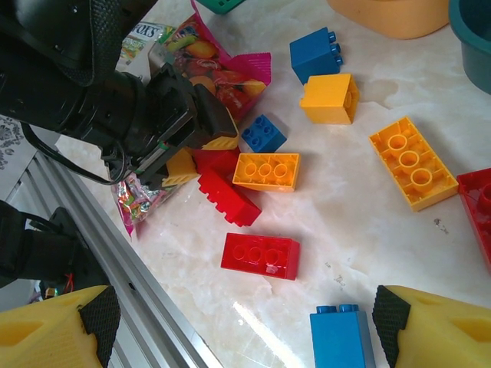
Up or down in the image: which way must the blue brick at <263, 137> move to reach the blue lego at <314, 53>?
Up
Is the yellow lego at <423, 179> less broad than 7cm? Reply YES or NO.
YES
in the frame, does the yellow lego at <423, 179> sit left or right of the yellow brick at <259, 172>?
Right
Tell me whether the blue lego at <314, 53> needs to go down or up in the image to reach the yellow lego at <423, 179>.
Down
Answer right or left: where is the yellow lego at <423, 179> relative to the blue lego at <314, 53> in the photo?
Right
Hey, the place where the yellow brick at <259, 172> is: how would the blue brick at <263, 137> have to move to get there, in the camera's left/right, up/down and forward/back?
Left: 0.4cm, down: 3.4cm and back: 1.4cm
